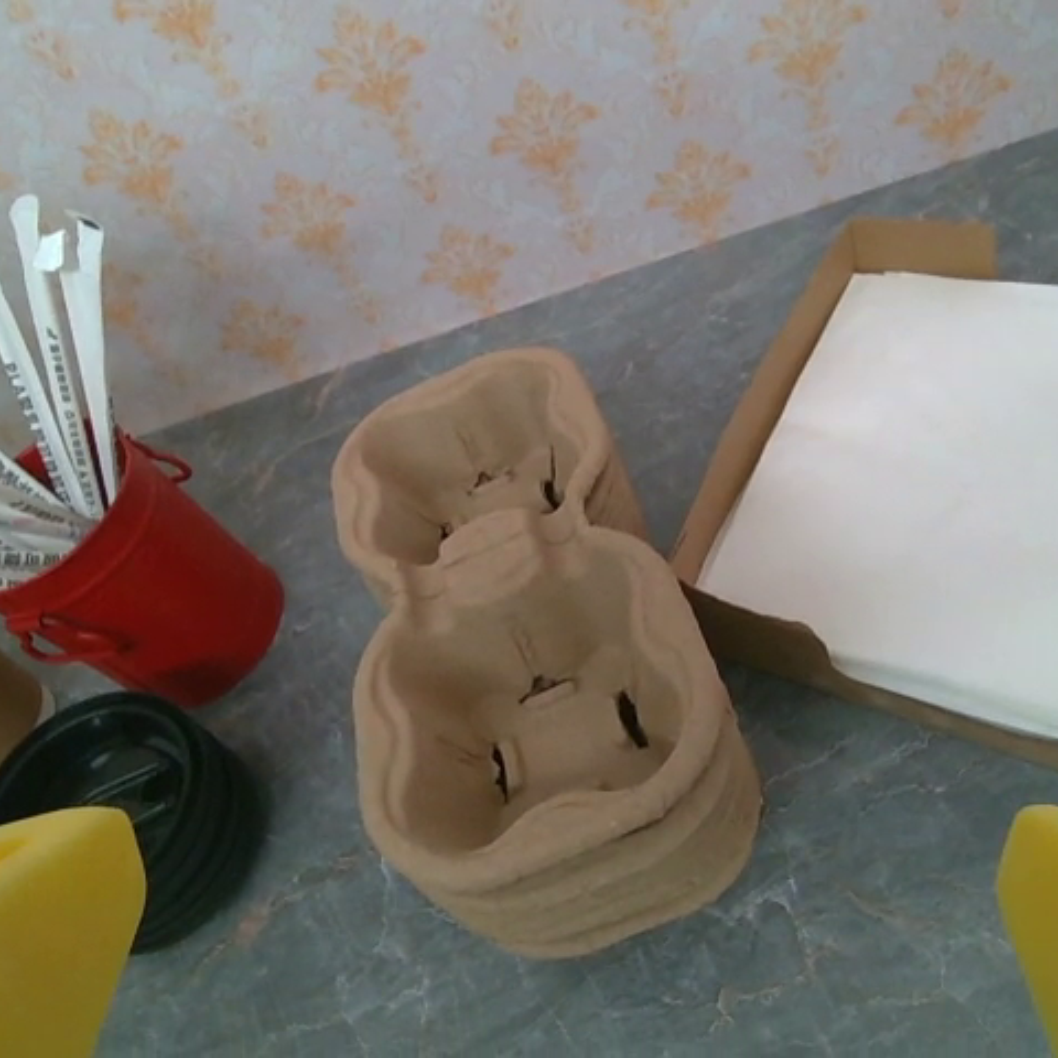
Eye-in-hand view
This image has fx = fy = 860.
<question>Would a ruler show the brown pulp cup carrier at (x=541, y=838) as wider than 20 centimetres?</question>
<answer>No.</answer>
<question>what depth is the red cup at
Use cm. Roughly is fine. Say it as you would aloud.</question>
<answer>Thirty-eight centimetres.</answer>
